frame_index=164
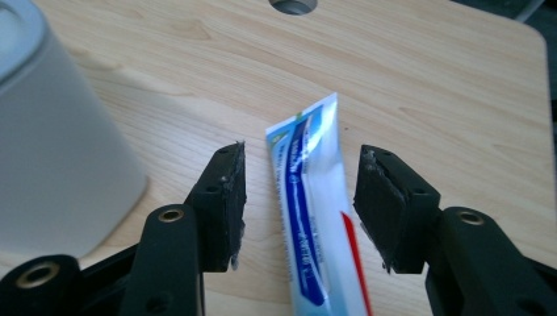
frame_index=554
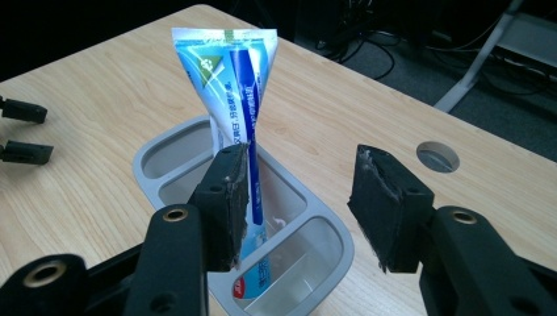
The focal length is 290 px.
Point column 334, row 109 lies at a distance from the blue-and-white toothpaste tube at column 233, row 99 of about 0.265 m.
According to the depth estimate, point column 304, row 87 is 0.423 m from the camera.
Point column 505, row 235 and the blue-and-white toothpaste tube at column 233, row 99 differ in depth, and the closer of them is the blue-and-white toothpaste tube at column 233, row 99.
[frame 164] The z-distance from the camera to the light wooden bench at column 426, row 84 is 0.244 m.
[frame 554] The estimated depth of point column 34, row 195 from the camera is 0.301 m.
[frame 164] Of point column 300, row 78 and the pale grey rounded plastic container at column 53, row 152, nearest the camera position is the pale grey rounded plastic container at column 53, row 152.
